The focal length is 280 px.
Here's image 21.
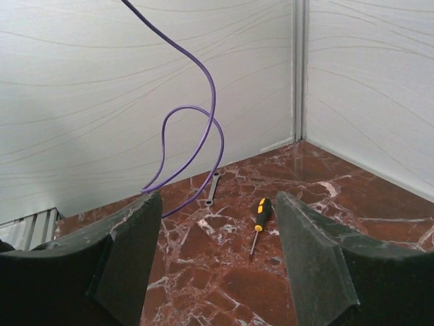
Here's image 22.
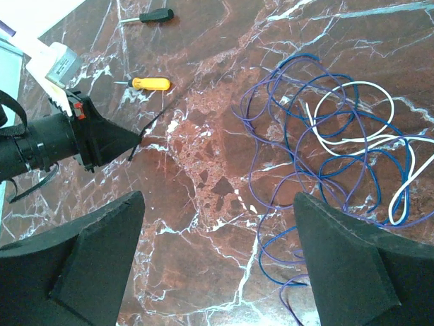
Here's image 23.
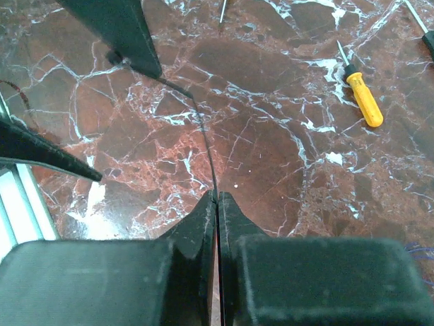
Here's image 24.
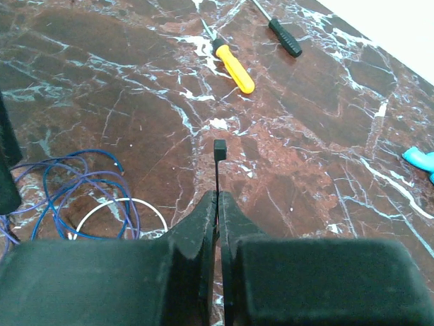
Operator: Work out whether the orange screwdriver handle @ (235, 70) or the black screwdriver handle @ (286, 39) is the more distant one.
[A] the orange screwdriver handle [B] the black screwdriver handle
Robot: B
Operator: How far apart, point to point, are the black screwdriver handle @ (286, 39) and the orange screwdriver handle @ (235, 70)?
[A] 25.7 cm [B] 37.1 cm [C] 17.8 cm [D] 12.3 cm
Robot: D
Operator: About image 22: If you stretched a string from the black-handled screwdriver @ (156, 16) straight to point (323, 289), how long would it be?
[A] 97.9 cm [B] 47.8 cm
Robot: B
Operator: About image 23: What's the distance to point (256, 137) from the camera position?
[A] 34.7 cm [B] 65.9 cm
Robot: A
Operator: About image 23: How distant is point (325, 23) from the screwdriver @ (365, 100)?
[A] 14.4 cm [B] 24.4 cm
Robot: A
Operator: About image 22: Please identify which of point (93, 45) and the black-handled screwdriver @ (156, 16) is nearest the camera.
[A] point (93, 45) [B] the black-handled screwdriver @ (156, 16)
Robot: B
